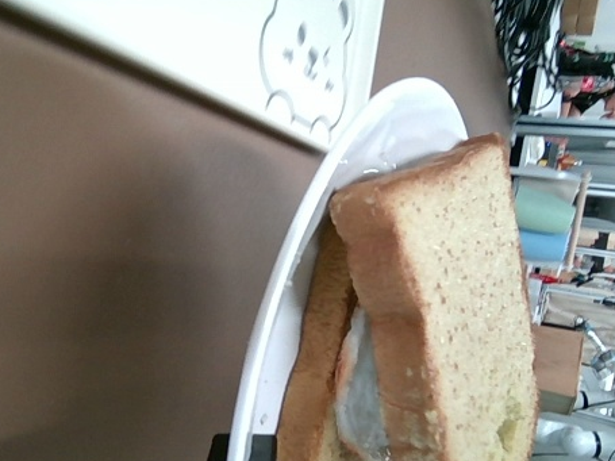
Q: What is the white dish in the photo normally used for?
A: It is normally used for holding or serving food.
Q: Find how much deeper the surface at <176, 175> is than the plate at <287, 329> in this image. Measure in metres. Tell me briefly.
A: 0.058 metres farther.
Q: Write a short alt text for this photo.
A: Slices of bread with a pale filling on a white plate, beside a white item with a cartoon bear, in a cluttered room.
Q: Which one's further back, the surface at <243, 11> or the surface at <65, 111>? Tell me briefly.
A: Farther: the surface at <243, 11>
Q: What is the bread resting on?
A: A white plate
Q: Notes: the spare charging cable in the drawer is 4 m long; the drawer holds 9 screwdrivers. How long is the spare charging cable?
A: 4 m
